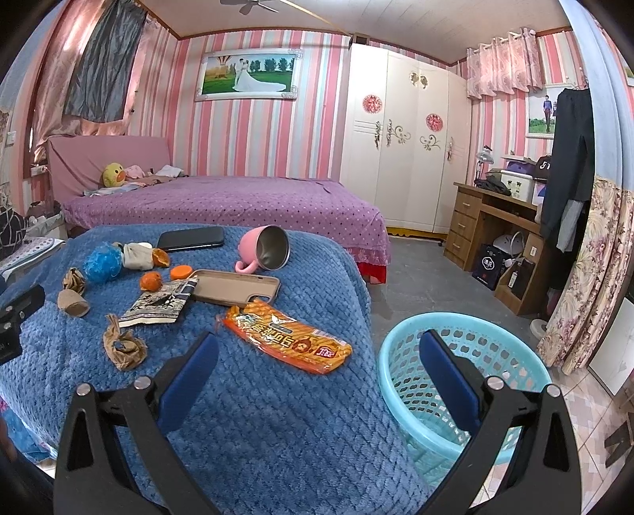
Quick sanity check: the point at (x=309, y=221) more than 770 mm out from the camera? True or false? true
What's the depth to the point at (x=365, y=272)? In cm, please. 124.3 cm
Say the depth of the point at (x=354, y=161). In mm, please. 2346 mm
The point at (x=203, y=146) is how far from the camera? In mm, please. 2672 mm
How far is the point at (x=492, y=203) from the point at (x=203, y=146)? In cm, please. 327.5 cm
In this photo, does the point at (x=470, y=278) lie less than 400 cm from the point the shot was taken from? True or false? true
